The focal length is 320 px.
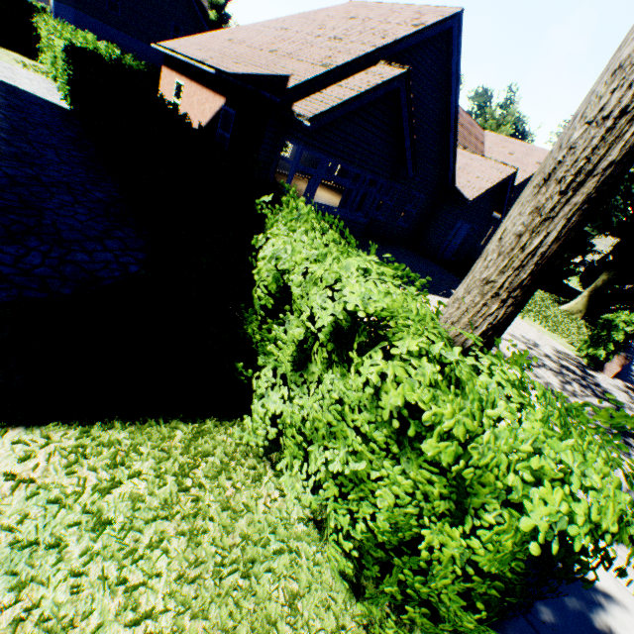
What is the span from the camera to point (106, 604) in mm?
2070

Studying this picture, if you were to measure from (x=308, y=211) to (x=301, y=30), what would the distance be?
506 inches

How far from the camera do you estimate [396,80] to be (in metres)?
8.61

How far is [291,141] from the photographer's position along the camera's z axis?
9.18 m

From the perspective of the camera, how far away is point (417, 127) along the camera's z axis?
12453 mm

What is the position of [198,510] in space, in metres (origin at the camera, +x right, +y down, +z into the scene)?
(-1.03, 1.68, 2.76)

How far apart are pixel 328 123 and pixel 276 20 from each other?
27.9ft

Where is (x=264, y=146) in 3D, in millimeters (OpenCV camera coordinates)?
(-1573, -5071, 9406)

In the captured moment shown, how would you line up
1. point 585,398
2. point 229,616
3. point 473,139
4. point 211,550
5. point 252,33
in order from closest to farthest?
point 229,616 < point 211,550 < point 585,398 < point 252,33 < point 473,139

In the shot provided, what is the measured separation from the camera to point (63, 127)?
10344 millimetres

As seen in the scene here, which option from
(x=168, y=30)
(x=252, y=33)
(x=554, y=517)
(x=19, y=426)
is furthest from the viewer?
(x=168, y=30)

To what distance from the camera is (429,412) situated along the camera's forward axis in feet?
5.51

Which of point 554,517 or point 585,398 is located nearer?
point 554,517

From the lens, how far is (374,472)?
2.41 meters

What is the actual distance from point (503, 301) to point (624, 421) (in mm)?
1150

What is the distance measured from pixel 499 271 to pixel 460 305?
1.42ft

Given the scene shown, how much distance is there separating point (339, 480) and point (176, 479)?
1.51 metres

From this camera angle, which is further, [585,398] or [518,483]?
[585,398]

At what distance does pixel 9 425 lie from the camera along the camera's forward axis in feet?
8.98

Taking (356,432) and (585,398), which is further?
(585,398)

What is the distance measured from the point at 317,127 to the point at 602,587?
9804 millimetres

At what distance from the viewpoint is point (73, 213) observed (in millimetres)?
6090

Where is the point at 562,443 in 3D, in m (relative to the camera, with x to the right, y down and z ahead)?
(1.27, 0.65, 1.64)
